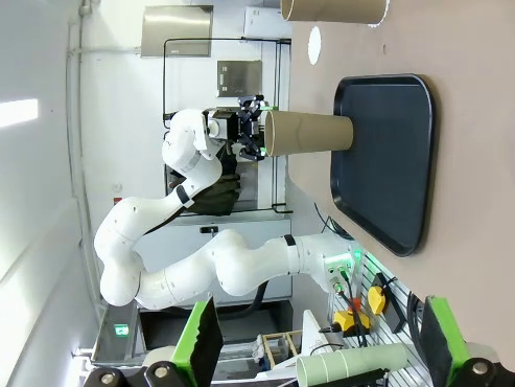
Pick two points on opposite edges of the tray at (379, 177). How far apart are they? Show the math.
Real size ≈ 26.5 cm
Edges: (378, 240), (387, 75)
Size in pixels = √((387 − 378)² + (240 − 75)²) = 165 px
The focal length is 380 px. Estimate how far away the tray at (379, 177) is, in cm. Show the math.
Depth = focal length × real size / size in pixels = 380 × 26.5 / 165 = 61.0 cm
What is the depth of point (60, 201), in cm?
319.6
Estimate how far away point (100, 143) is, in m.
3.865
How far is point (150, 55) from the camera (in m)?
3.775
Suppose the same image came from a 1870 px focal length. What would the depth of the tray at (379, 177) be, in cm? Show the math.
Depth = focal length × real size / size in pixels = 1870 × 26.5 / 165 = 300.3 cm
